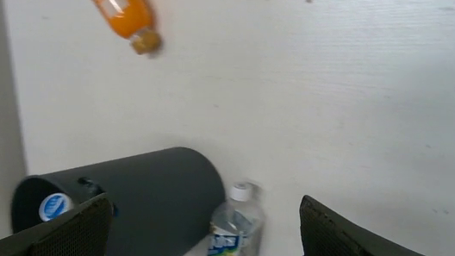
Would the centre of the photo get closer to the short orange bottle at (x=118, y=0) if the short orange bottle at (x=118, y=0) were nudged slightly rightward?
yes

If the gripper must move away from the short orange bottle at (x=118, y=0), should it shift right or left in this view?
right

